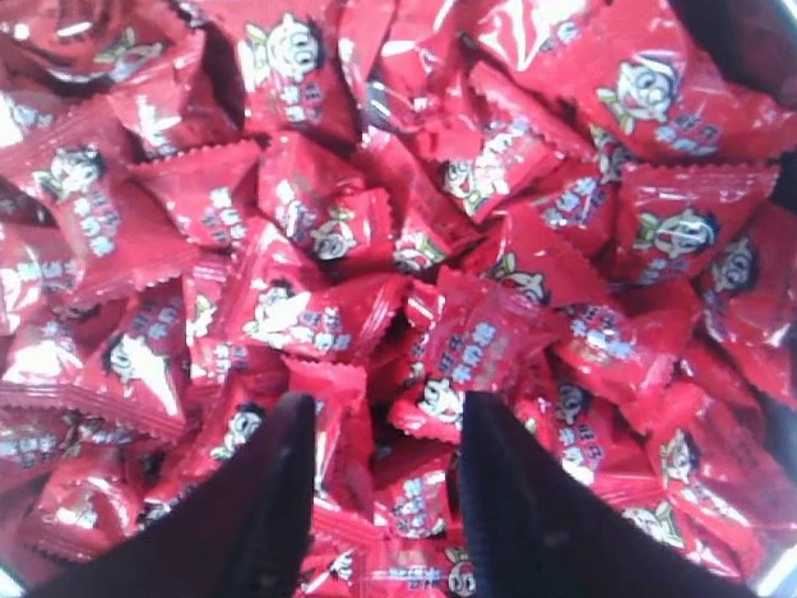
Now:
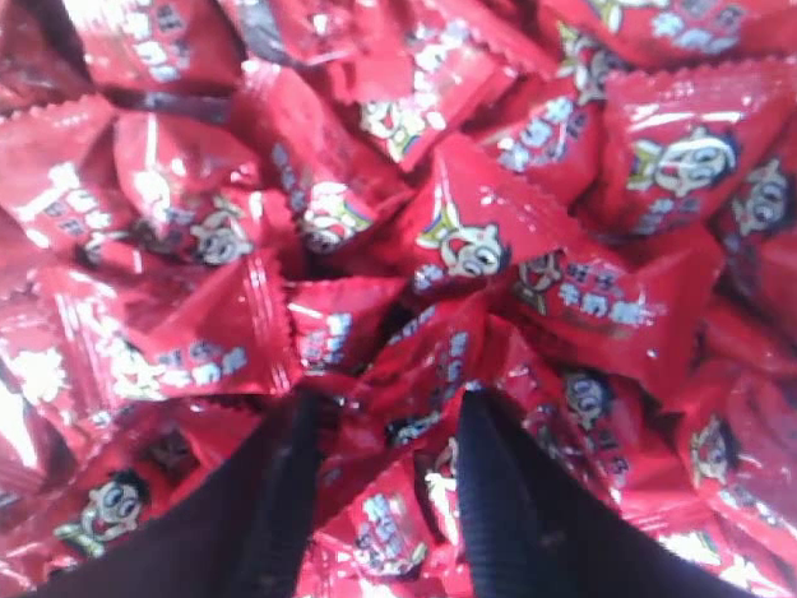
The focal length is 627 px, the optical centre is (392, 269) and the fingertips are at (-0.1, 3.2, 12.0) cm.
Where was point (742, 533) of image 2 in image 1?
[701, 525]
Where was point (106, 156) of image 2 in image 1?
[251, 185]
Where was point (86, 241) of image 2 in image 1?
[227, 247]
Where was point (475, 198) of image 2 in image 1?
[530, 252]
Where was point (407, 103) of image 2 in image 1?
[481, 174]
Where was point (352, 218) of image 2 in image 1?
[432, 252]
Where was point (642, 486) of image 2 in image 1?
[611, 469]
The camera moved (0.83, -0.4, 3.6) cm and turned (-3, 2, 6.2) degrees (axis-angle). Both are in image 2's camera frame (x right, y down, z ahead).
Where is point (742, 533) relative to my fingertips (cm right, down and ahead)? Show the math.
In image 1: (701, 525)
Lens distortion: small
With the camera's turn undone = (701, 525) rotated by (3, -2, -6.2) degrees = (692, 451)
Shift in y = 451 − 533 = -82 px
Pixels from centre = 451 − 269 = 182 px
Depth = (focal length × move down − pixels from centre × move ahead) ÷ shift = (627 × (-0.4) − 182 × 3.6) ÷ (-82) = (-250.8 − 655.2) ÷ (-82) = -906 ÷ (-82) = 11.0 cm
Right of the camera = (x − centre x) × depth ÷ focal length = (742 − 392) × 11.0 ÷ 627 = 6.1 cm
Down from the camera = (y − centre y) × depth ÷ focal length = (533 − 269) × 11.0 ÷ 627 = 4.6 cm
From the fingertips = (right, down, depth) − fingertips = (6.1, 4.6, 11.0) − (-0.1, 3.2, 12.0) = (6.2, 1.4, -1.0) cm
Would the fingertips close on that exact spot? no
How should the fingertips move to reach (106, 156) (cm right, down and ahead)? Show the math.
In image 1: (251, 185)
Lens distortion: small
With the camera's turn undone = (251, 185) rotated by (3, -2, -6.2) degrees = (216, 168)
Shift in x = 216 − 106 = 110 px
Pixels from centre = 216 − 392 = -176 px
Depth = (focal length × move right − pixels from centre × move ahead) ÷ shift = (627 × 0.83 − (-176) × 3.6) ÷ 110 = (520.41 − (-633.6)) ÷ 110 = 1154.01 ÷ 110 = 10.5 cm
Right of the camera = (x − centre x) × depth ÷ focal length = (106 − 392) × 10.5 ÷ 627 = -4.8 cm
Down from the camera = (y − centre y) × depth ÷ focal length = (156 − 269) × 10.5 ÷ 627 = -1.9 cm
From the fingertips = (right, down, depth) − fingertips = (-4.8, -1.9, 10.5) − (-0.1, 3.2, 12.0) = (-4.7, -5.1, -1.5) cm
Would the fingertips close on that exact spot? no
